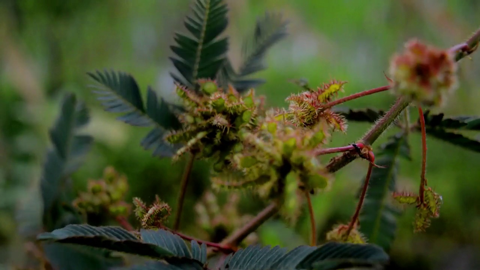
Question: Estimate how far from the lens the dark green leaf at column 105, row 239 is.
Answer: Somewhere near 12.8 centimeters.

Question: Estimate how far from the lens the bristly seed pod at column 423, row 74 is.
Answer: Somewhere near 11.8 centimeters.

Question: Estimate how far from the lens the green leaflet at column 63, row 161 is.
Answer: Somewhere near 20.9 centimeters.

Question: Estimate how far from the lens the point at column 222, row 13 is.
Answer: Somewhere near 17.2 centimeters.

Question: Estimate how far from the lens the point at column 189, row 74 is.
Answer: Somewhere near 17.7 centimeters.

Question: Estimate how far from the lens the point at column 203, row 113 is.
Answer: Somewhere near 15.1 centimeters.

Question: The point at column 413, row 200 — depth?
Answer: Looks like 14.8 centimeters.

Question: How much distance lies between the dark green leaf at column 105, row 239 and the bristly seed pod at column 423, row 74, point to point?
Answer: I get 7.7 centimeters.

